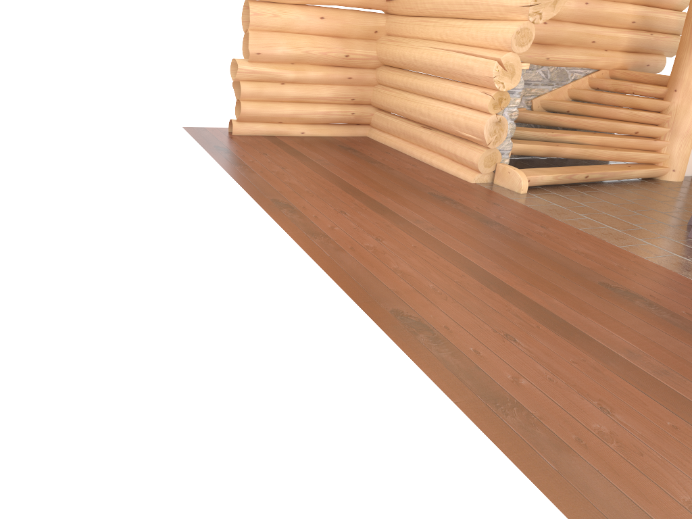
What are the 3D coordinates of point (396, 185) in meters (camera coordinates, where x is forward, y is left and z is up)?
(7.29, -0.61, 0.90)

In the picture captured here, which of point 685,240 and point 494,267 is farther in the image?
point 685,240

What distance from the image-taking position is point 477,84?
25.1ft

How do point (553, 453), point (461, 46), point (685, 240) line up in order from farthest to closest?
point (461, 46) → point (685, 240) → point (553, 453)

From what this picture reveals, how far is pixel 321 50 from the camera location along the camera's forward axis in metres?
9.30

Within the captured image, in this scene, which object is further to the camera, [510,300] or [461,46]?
[461,46]

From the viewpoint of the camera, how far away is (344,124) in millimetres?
10144

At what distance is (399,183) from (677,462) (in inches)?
198

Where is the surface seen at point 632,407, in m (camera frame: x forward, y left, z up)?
(3.25, -1.55, -0.80)

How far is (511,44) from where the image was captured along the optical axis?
7041 millimetres

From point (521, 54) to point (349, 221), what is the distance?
15.3 ft

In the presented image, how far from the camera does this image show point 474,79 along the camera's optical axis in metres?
7.57

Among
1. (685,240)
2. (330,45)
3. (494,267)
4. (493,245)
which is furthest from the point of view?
(330,45)

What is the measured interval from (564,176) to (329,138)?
12.4 feet

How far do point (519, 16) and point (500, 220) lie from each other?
2.55 m

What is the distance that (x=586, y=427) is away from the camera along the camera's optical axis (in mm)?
3040

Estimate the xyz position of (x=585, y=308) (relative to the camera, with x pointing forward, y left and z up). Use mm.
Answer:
(4398, -1758, -360)

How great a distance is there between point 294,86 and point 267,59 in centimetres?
60

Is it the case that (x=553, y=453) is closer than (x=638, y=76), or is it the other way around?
(x=553, y=453)

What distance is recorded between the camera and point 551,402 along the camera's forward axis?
322 centimetres

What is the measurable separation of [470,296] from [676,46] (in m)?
8.01

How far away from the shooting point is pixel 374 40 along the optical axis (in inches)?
384

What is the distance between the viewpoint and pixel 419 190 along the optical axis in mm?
7149
